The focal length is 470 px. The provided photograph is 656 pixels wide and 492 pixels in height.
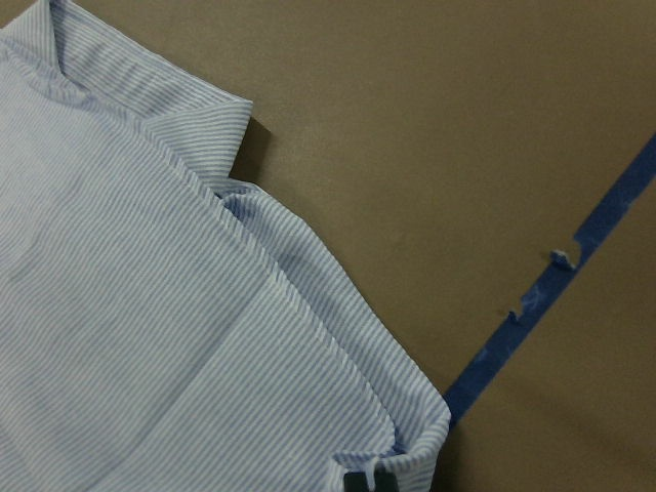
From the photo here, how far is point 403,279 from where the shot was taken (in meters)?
0.20

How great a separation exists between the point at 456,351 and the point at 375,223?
6.3 centimetres

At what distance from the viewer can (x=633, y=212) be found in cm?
18.6

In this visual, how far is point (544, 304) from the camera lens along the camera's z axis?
7.26 inches

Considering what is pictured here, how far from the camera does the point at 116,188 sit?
8.78 inches

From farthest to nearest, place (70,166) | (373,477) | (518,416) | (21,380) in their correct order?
(70,166) → (21,380) → (518,416) → (373,477)

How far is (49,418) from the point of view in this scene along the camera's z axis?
0.665ft

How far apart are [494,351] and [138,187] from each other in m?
0.17

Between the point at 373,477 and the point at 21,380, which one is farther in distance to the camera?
the point at 21,380

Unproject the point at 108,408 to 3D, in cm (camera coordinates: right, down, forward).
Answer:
(-9.2, 6.9, 19.8)

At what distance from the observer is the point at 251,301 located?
0.20 metres

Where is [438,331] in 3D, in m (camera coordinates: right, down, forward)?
(0.044, 0.035, 0.191)

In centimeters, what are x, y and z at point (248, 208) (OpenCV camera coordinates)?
(-3.7, -1.6, 21.4)

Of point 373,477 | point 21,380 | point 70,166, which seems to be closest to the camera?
point 373,477

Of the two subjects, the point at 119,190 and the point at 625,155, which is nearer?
the point at 625,155

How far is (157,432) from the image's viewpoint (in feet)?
0.62

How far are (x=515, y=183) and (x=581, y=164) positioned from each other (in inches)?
1.08

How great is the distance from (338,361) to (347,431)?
0.083 ft

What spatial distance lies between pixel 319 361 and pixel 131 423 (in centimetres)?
8.2

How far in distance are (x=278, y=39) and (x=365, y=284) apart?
140 mm

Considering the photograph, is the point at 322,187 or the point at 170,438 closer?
the point at 170,438

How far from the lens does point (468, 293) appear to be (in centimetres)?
19.2

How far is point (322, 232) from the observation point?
0.702 feet
